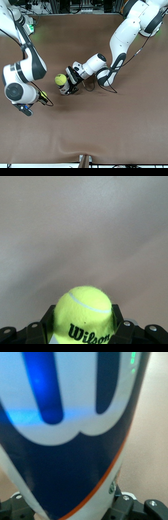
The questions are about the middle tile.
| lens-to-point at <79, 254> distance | 31.4 centimetres |
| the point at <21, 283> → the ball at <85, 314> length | 24.5 centimetres |
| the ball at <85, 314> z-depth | 12.5 centimetres |
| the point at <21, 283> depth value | 32.1 centimetres |
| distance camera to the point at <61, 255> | 31.2 centimetres |
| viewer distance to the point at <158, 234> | 31.5 centimetres |
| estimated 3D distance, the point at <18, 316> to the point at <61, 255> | 18.9 centimetres |
